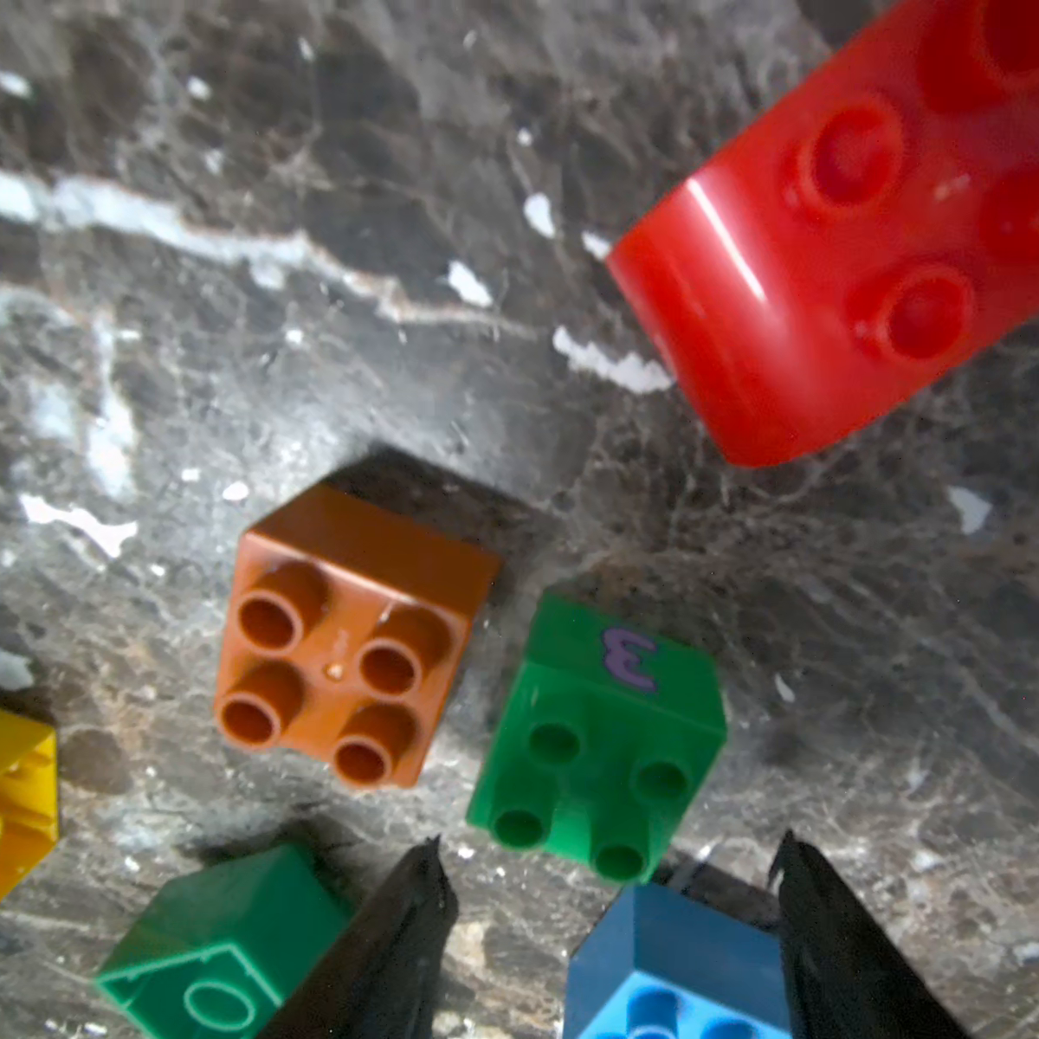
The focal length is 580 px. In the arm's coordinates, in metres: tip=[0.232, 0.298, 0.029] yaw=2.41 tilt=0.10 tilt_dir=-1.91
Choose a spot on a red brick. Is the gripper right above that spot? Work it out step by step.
Red brick: at (876, 235)
Going straight down, the gripper lands at: (608, 866)
Offset right in the picture ≈ 0.027 m
Offset up in the picture ≈ 0.087 m
Picture right, in the arm's axes = (cos(yaw), sin(yaw)) = (cos(2.41), sin(2.41)) = (-0.744, 0.668)
Picture up, in the arm's axes = (-sin(yaw), cos(yaw)) = (-0.668, -0.744)
Move = offset right * picture right + offset up * picture up = 0.027 * (-0.744, 0.668) + 0.087 * (-0.668, -0.744) = (-0.078, -0.047) m
Goal = tip + move = (0.232, 0.298) + (-0.078, -0.047) = (0.154, 0.251) m
Distance to move = sqrt((-0.078)^2 + (-0.047)^2) = 0.091 m
Lined up (within 0.02 m)? 0.091 >= 0.02, so no
